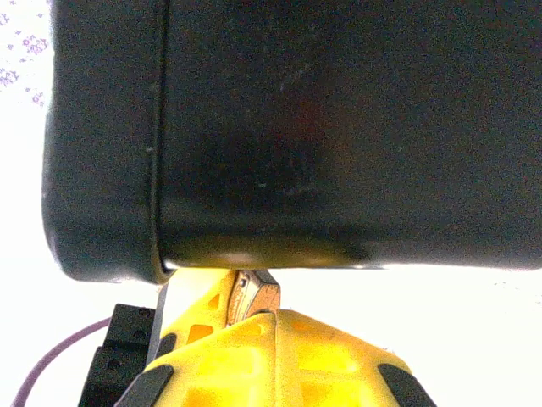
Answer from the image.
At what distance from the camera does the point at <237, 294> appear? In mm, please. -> 130 mm
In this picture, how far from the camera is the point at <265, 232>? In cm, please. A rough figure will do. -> 6 cm
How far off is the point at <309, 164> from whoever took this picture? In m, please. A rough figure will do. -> 0.06 m
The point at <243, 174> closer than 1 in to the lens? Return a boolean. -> false
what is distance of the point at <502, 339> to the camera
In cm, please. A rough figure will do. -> 12 cm
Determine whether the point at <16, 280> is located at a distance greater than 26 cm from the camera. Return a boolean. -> true
